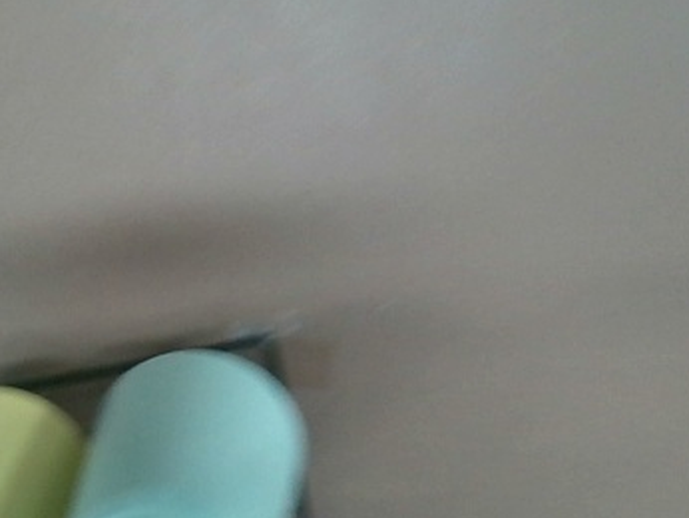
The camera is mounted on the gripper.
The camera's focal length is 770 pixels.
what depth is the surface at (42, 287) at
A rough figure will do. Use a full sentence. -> The distance from the camera to the surface at (42, 287) comes out to 332 millimeters.
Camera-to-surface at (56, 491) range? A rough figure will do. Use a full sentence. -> Seen from the camera, the surface at (56, 491) lies at a depth of 235 millimeters.
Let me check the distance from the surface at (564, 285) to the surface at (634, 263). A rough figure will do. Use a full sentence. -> As the crow flies, the surface at (564, 285) to the surface at (634, 263) is 34 millimeters.
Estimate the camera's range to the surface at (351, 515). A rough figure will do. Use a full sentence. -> The surface at (351, 515) sits 375 millimeters from the camera.
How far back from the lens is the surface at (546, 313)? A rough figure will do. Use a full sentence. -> From where the picture was taken, the surface at (546, 313) is about 373 millimeters away.
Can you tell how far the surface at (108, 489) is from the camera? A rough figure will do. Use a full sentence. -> From the look of it, the surface at (108, 489) is 206 millimeters from the camera.
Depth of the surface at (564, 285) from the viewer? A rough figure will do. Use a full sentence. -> Along the camera's viewing axis, the surface at (564, 285) is 372 millimeters out.
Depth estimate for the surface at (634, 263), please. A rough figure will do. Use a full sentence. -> The z-distance from the camera to the surface at (634, 263) is 376 millimeters.
